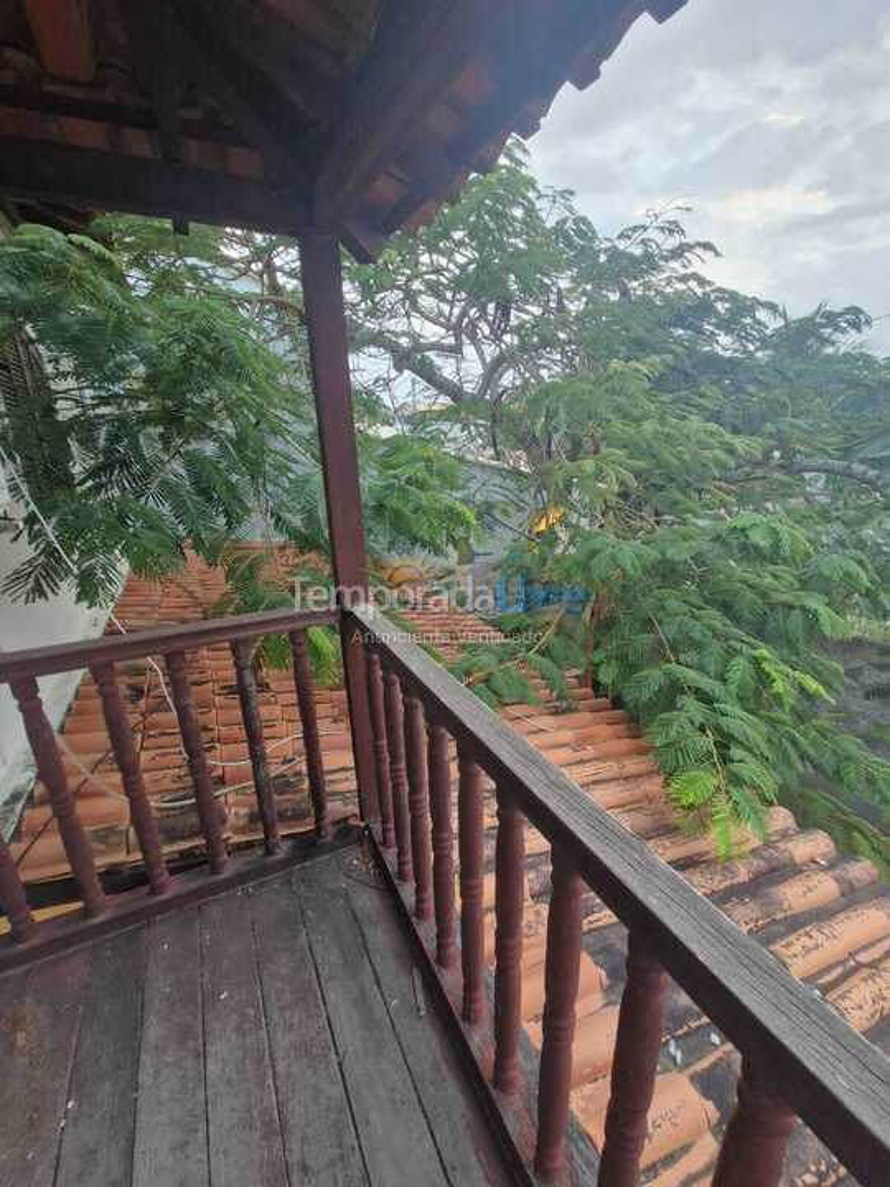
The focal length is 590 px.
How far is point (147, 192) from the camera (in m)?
1.91
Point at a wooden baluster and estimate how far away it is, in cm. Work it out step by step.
Pixel: (557, 1018)
Edges: (548, 1176), (564, 853)
Size in the image = √((564 - 548)² + (1176 - 853)²) = 323 px
Physical size ≈ 66.1 cm
Distance from the camera = focal length × physical size / size in the image = 590 × 66.1 / 323 = 120.7 cm
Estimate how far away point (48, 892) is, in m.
2.21
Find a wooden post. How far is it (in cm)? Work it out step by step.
Pixel: (340, 480)
Edges: (320, 238), (370, 816)
Size in the image = √((370 - 320)² + (816 - 238)²) = 580 px
Physical size ≈ 217.1 cm
Distance from the camera = focal length × physical size / size in the image = 590 × 217.1 / 580 = 220.8 cm
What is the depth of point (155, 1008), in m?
1.82
